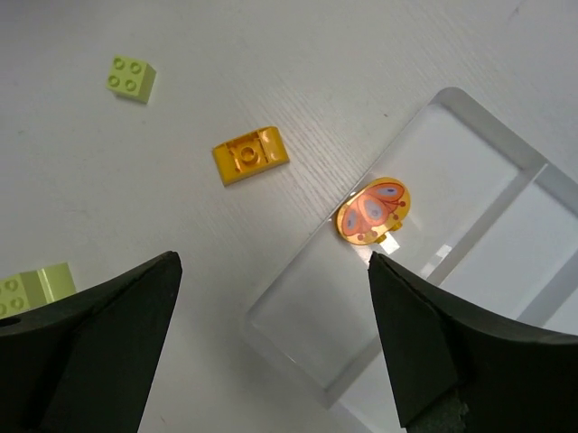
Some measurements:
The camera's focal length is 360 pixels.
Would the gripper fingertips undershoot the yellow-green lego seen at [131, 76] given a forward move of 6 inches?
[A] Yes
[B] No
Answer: [A] Yes
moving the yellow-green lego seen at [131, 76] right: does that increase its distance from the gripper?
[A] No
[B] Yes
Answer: [A] No
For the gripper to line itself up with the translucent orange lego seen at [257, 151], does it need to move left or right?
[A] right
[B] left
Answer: [B] left
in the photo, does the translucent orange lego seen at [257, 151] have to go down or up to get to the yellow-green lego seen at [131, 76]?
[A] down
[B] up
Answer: [B] up
